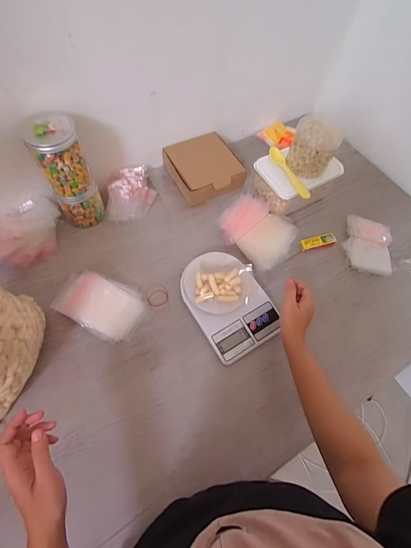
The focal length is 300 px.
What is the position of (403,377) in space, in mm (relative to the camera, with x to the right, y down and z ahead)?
(806, 422, 1246)

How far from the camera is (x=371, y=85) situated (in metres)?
0.79

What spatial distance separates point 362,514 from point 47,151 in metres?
0.70

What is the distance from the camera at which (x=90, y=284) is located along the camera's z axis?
605 millimetres

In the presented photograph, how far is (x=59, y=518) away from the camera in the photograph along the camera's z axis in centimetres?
33.4

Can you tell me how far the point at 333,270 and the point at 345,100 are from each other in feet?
1.80

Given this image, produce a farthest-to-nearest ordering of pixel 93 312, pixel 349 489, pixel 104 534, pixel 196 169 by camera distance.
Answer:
1. pixel 196 169
2. pixel 93 312
3. pixel 104 534
4. pixel 349 489

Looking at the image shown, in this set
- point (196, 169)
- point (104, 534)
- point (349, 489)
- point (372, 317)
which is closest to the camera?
point (349, 489)

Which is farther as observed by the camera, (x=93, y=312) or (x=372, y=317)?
(x=372, y=317)

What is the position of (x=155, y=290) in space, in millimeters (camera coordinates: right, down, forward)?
(-110, 34, 649)

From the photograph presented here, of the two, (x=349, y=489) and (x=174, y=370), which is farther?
(x=174, y=370)

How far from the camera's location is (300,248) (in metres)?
0.72

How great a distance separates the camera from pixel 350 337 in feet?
2.12

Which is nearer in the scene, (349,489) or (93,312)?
(349,489)

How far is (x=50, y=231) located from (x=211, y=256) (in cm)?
37.8

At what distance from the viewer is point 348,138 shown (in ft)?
3.07

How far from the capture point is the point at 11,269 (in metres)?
0.62

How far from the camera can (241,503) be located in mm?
430

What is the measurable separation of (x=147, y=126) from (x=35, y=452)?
724mm

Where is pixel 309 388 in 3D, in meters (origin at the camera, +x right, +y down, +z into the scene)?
(0.158, 0.174, 0.463)

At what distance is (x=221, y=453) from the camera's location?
0.52m

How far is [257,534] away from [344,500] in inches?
8.67

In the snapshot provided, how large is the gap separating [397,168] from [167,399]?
0.87 meters
